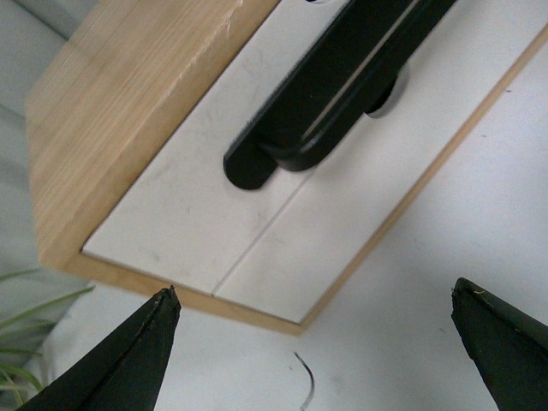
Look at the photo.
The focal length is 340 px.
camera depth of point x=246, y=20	0.132 m.
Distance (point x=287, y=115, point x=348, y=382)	0.197 m.
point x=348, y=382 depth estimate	0.245 m.
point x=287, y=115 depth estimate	0.150 m.
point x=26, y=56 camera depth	0.330 m.
